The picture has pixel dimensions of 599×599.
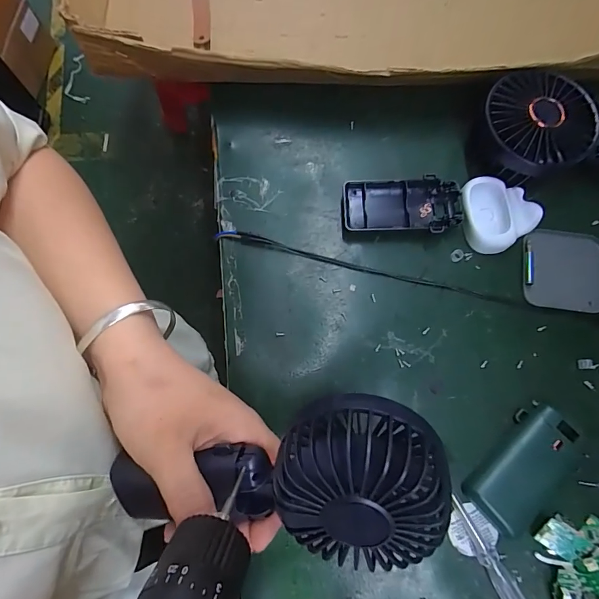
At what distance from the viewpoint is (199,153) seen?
3.774 ft

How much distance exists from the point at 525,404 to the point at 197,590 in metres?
0.261

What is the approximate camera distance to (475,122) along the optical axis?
1.119 feet

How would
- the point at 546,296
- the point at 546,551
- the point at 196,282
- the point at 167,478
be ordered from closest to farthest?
the point at 167,478 → the point at 546,551 → the point at 546,296 → the point at 196,282

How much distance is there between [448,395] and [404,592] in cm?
13.6

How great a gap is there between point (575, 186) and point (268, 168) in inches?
10.15

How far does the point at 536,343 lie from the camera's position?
305mm

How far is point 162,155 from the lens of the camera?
117.1 cm

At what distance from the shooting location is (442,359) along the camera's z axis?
0.302 metres

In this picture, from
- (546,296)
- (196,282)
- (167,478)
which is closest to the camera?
(167,478)

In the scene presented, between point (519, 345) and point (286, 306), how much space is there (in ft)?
0.601

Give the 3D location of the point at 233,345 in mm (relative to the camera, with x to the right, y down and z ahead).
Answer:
(-52, 36, 304)

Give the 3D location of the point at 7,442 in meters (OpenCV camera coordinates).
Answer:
(-0.137, 0.067, 0.179)

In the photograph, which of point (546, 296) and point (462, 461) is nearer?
point (462, 461)

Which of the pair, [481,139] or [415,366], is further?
[481,139]

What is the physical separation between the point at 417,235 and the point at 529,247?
0.088 m

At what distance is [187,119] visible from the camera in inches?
45.12

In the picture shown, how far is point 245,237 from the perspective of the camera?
32.2 cm

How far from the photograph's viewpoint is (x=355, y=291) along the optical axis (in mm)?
316

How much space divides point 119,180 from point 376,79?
99.7 centimetres

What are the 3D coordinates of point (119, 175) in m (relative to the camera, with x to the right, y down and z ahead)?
(-0.526, -0.362, 1.126)

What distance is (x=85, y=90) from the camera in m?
1.189

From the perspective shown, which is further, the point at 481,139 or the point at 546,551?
the point at 481,139
